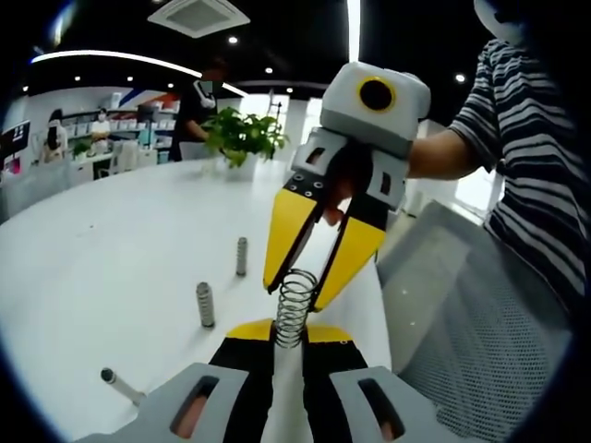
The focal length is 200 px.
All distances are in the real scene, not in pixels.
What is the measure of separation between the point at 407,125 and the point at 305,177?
0.295ft

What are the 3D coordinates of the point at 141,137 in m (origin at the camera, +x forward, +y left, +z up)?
(2.565, 2.830, 1.705)

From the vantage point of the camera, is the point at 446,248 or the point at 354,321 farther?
the point at 446,248

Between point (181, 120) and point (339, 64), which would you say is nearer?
point (181, 120)

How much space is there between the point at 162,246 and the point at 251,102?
554.1 cm

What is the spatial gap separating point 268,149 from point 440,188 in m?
4.16

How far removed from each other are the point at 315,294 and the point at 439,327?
264 millimetres

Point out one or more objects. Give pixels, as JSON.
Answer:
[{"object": "spring", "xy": [293, 309]}]

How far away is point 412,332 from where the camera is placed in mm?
227

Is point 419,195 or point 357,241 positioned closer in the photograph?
point 357,241

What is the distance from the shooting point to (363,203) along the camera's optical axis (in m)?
0.10

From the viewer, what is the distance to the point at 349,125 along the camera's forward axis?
0.13 meters

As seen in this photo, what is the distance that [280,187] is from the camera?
31.20 inches

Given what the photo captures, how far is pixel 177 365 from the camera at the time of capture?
0.12 m

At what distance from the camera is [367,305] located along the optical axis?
24.3 centimetres

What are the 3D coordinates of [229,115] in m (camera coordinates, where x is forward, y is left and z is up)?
(0.716, 0.273, 0.489)

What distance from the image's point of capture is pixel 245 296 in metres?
0.23

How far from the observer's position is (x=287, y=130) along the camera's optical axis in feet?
14.84
